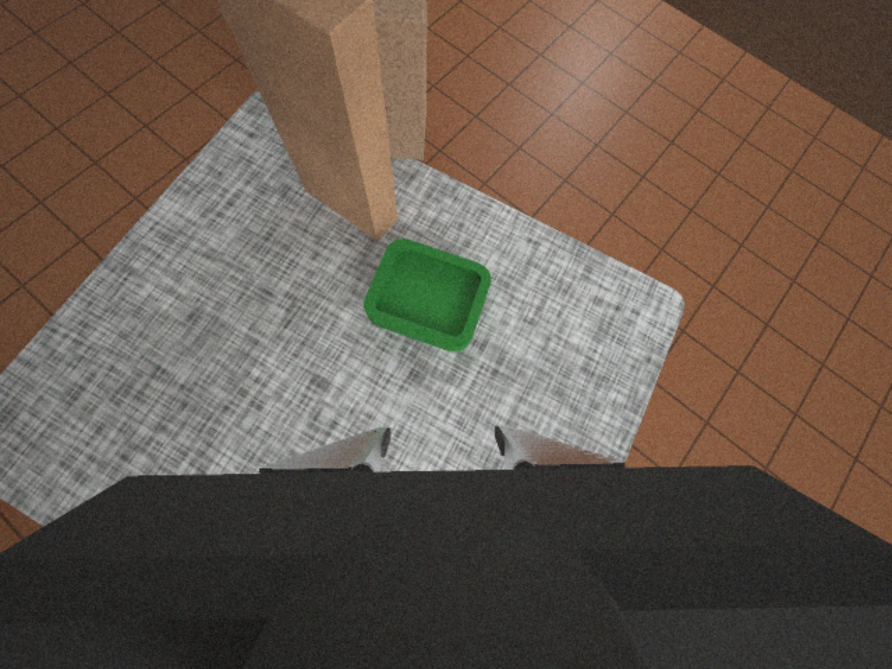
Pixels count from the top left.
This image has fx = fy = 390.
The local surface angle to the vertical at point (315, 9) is 90 degrees.
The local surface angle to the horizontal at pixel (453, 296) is 0 degrees.
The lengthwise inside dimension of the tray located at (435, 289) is 73 millimeters.
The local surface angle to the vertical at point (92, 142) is 90 degrees.
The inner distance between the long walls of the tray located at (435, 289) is 58 millimeters.
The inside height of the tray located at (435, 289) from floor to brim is 8 millimeters.
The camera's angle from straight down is 16 degrees.
